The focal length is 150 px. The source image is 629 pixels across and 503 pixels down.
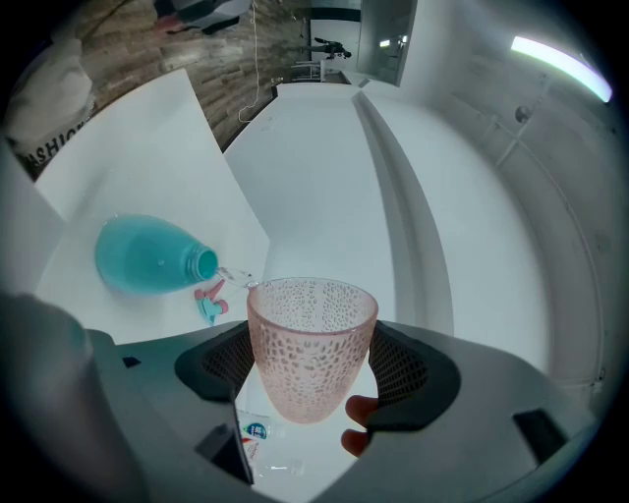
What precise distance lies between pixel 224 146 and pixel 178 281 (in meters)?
1.63

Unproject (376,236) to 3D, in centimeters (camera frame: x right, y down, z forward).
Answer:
(32.8, -6.2, 70.9)

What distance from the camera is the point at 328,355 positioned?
0.171 feet

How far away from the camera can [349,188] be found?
85.4 centimetres

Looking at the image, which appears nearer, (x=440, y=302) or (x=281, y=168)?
(x=440, y=302)

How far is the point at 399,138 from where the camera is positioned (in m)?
0.90

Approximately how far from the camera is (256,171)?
95.1 centimetres

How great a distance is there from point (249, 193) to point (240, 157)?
0.49m

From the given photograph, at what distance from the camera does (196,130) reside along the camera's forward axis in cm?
17.4

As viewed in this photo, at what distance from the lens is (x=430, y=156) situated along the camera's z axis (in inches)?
31.61

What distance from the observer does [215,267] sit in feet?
0.35

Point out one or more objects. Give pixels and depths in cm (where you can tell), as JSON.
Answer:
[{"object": "teal bottle", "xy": [147, 255]}, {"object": "cup", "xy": [312, 344], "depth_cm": 5.0}, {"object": "thin clear stream", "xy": [232, 274]}]

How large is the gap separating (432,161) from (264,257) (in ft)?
4.06

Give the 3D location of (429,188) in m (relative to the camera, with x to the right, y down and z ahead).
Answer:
(0.645, -0.330, 0.650)

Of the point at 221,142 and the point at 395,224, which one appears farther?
the point at 221,142

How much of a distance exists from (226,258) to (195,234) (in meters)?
0.12

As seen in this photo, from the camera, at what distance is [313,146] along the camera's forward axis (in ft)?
3.52

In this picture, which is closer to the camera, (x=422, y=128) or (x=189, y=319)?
(x=189, y=319)
